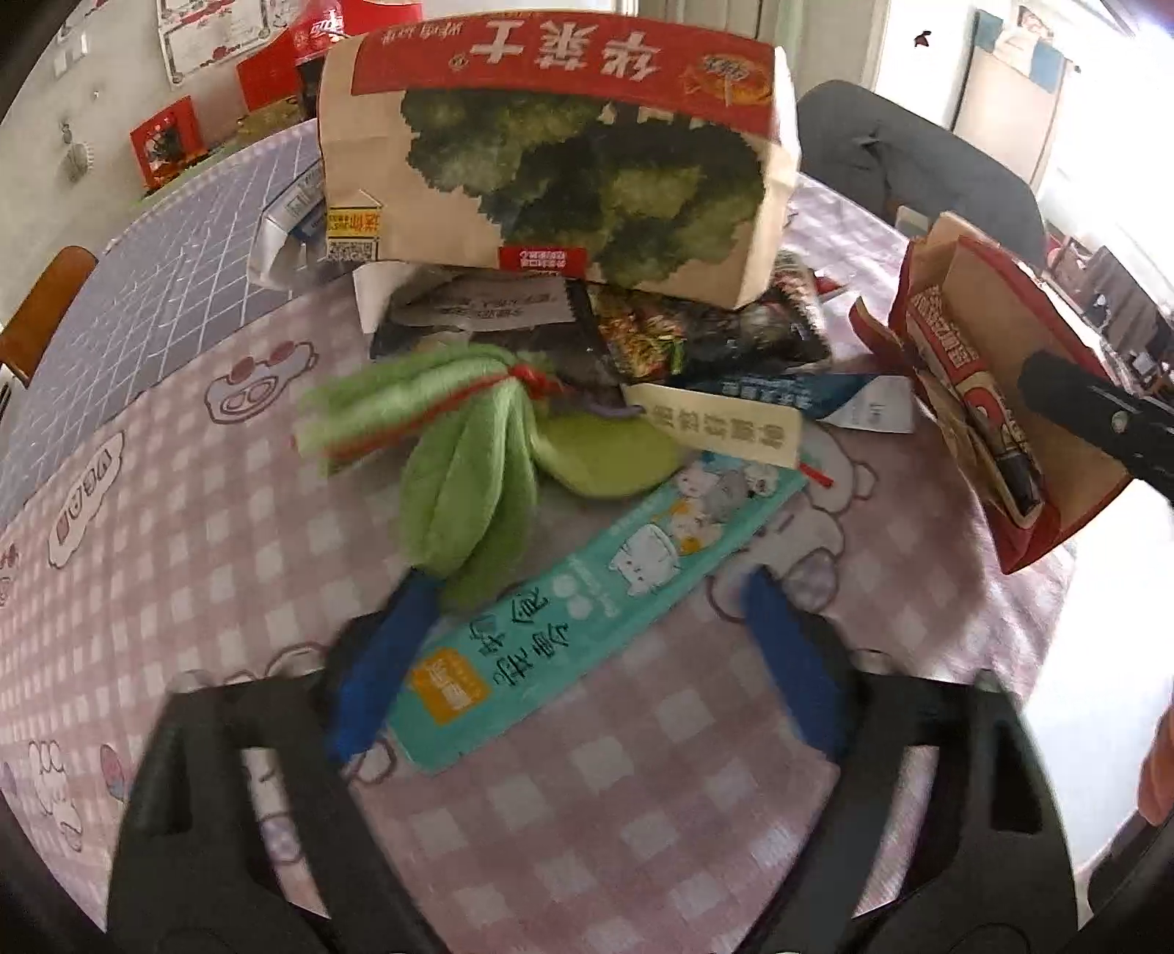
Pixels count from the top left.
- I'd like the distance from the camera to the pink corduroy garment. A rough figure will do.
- pink corduroy garment not visible
- Where in the image can you see a flat teal wrapper?
- (588, 610)
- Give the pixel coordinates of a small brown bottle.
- not visible
- What's the grasp width for the cream tag? A rough figure will do.
- 2 cm
